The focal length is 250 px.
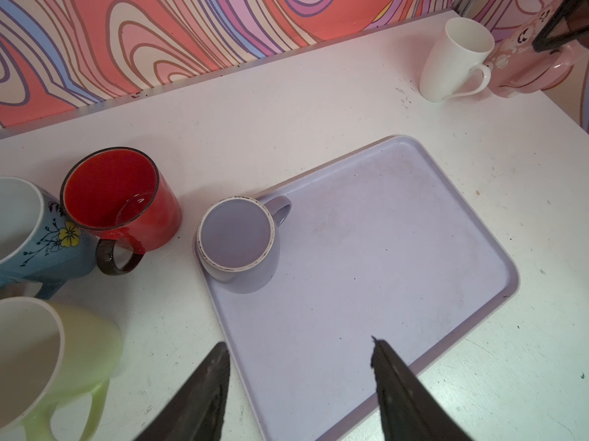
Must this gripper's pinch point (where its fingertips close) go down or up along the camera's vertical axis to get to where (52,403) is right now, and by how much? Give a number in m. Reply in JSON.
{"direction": "down", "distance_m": 0.074}

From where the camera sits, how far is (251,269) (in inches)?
9.22

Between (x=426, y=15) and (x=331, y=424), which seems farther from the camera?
(x=426, y=15)

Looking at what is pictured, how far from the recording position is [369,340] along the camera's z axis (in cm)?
29.6

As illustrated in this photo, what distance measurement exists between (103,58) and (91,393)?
1.348 feet

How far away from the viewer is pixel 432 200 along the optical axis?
14.75 inches

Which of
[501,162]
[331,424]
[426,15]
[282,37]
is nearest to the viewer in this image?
[331,424]

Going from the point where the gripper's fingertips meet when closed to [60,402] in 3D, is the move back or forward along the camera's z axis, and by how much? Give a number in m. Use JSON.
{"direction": "forward", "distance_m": 0.099}

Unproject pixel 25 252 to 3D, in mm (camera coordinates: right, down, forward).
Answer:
(-218, 24, 208)

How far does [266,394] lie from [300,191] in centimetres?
23.8

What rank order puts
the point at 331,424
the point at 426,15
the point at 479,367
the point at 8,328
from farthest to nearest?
the point at 426,15
the point at 479,367
the point at 331,424
the point at 8,328

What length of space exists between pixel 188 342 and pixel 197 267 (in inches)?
3.13

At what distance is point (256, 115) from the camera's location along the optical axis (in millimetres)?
411

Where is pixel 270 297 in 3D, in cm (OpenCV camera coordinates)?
(-2.9, 8.8, 30.5)

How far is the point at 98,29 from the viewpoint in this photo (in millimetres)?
344

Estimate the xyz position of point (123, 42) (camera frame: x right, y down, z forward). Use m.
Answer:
(-0.252, -0.246, 0.368)

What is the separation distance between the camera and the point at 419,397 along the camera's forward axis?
65mm

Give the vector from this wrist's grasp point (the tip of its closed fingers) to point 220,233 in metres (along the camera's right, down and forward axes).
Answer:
(-0.073, -0.038, 0.146)

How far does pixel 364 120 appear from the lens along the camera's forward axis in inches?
16.80

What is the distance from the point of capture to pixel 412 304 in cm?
31.5

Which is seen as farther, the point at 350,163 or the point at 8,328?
the point at 350,163

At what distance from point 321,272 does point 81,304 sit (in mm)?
279

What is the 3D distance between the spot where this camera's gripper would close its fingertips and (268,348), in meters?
0.210

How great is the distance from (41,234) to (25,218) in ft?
0.209

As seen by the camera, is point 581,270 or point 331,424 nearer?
point 331,424

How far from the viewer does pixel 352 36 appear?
20.62 inches

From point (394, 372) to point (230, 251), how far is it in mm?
185
